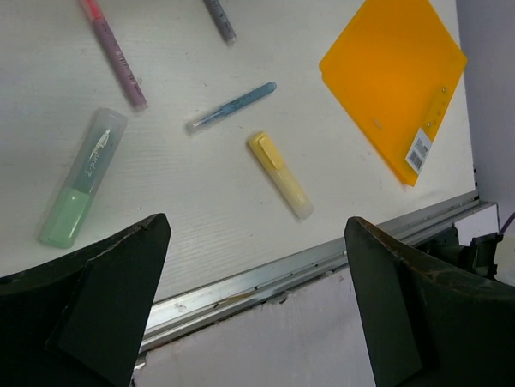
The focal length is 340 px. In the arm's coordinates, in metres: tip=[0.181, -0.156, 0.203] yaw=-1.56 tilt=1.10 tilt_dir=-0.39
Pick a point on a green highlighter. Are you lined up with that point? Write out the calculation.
Green highlighter: pixel (88, 170)
Spot straight below the gripper: (133, 215)
Gap right in the picture ~ -0.039 m
Gap up in the picture ~ 0.036 m
Picture right, in the arm's axes = (cos(yaw), sin(yaw)) = (cos(-1.56), sin(-1.56)) = (0.011, -1.000)
Picture up, in the arm's axes = (-sin(yaw), cos(yaw)) = (1.000, 0.011)
Move = gap right * picture right + gap up * picture up = -0.039 * (0.011, -1.000) + 0.036 * (1.000, 0.011) = (0.036, 0.039) m
Target = tip + move = (0.181, -0.156) + (0.036, 0.039) = (0.217, -0.117) m
Length of the move = sqrt(0.036**2 + 0.039**2) = 0.053 m
Lined up (within 0.02 m)? 0.053 >= 0.02, so no
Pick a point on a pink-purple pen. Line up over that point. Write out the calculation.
Pink-purple pen: pixel (121, 67)
Spot straight below the gripper: (133, 215)
Gap right in the picture ~ -0.019 m
Gap up in the picture ~ 0.127 m
Picture right, in the arm's axes = (cos(yaw), sin(yaw)) = (cos(-1.56), sin(-1.56)) = (0.011, -1.000)
Picture up, in the arm's axes = (-sin(yaw), cos(yaw)) = (1.000, 0.011)
Move = gap right * picture right + gap up * picture up = -0.019 * (0.011, -1.000) + 0.127 * (1.000, 0.011) = (0.127, 0.020) m
Target = tip + move = (0.181, -0.156) + (0.127, 0.020) = (0.308, -0.136) m
Length of the move = sqrt(0.127**2 + 0.020**2) = 0.129 m
Already lined up (within 0.02 m)? 0.129 >= 0.02, so no
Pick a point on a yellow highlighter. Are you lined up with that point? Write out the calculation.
Yellow highlighter: pixel (260, 142)
Spot straight below the gripper: (133, 215)
Gap right in the picture ~ 0.123 m
Gap up in the picture ~ 0.078 m
Picture right, in the arm's axes = (cos(yaw), sin(yaw)) = (cos(-1.56), sin(-1.56)) = (0.011, -1.000)
Picture up, in the arm's axes = (-sin(yaw), cos(yaw)) = (1.000, 0.011)
Move = gap right * picture right + gap up * picture up = 0.123 * (0.011, -1.000) + 0.078 * (1.000, 0.011) = (0.079, -0.122) m
Target = tip + move = (0.181, -0.156) + (0.079, -0.122) = (0.260, -0.278) m
Length of the move = sqrt(0.079**2 + (-0.122)**2) = 0.145 m
Lined up (within 0.02 m)? 0.145 >= 0.02, so no
